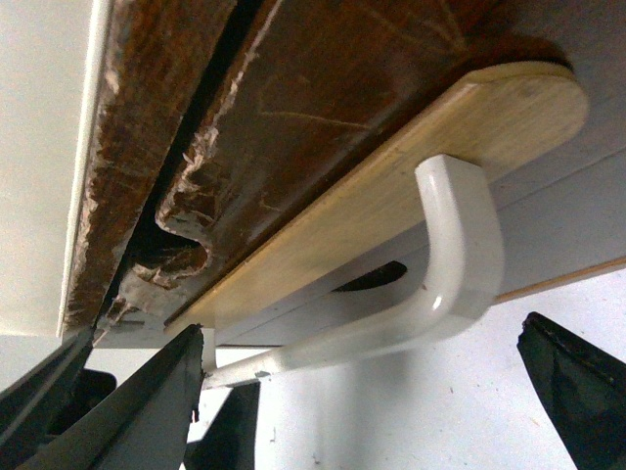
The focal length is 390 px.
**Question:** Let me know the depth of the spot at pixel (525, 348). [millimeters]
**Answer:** 99

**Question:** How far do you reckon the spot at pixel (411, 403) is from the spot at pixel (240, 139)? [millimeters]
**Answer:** 256

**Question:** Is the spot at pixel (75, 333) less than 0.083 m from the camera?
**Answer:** no

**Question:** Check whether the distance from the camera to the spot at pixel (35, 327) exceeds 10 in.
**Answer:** no

